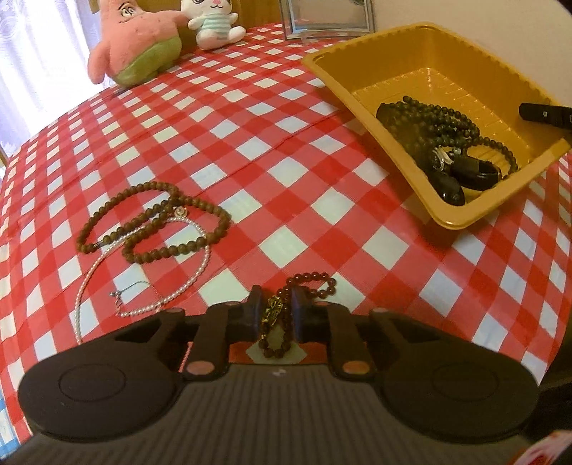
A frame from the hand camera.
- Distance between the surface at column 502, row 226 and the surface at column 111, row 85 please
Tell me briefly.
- roughly 70.6 centimeters
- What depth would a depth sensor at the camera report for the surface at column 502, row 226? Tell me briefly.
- Estimated at 18.5 centimeters.
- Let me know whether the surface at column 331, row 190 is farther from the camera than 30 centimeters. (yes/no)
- No.
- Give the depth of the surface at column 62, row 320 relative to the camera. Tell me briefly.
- About 15.7 centimeters from the camera.
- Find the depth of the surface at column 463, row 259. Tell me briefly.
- Its depth is about 17.3 centimeters.
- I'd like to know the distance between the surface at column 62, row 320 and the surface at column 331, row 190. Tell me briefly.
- About 25.9 centimeters, straight-line.
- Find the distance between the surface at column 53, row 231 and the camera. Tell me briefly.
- It's 21.3 centimeters away.
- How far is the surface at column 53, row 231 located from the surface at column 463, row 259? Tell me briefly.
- I get 39.4 centimeters.
